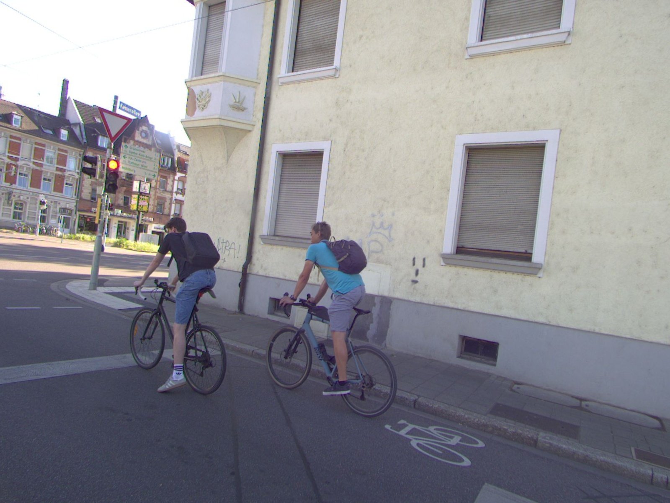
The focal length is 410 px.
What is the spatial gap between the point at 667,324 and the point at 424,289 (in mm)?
3277

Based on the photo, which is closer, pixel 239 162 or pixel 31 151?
pixel 239 162

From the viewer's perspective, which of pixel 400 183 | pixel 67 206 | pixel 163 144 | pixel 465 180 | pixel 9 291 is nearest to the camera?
pixel 465 180

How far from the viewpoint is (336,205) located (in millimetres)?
8017

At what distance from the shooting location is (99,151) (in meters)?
56.9

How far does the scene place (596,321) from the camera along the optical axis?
18.3ft

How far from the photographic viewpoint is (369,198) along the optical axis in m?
7.63

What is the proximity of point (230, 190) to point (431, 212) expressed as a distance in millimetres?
4835

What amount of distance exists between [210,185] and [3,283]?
204 inches

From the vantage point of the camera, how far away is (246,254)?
9.23m

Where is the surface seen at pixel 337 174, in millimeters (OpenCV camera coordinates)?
(47, -1432, 8010)

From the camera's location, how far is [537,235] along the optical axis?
20.1 ft

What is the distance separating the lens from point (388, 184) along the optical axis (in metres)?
7.42

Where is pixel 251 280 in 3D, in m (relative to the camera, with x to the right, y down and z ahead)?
(-1.81, 0.61, 8.96)

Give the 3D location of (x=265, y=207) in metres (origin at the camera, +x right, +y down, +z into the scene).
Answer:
(-1.49, -0.91, 8.98)

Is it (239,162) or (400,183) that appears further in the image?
(239,162)

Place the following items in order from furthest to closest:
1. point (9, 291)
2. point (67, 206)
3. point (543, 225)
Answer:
1. point (67, 206)
2. point (9, 291)
3. point (543, 225)

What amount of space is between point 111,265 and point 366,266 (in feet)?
56.5

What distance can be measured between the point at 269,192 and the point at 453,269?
428 cm

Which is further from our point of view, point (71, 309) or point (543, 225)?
point (71, 309)

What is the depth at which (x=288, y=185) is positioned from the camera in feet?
29.2

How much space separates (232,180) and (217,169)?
0.64m

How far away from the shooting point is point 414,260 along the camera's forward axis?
23.1ft
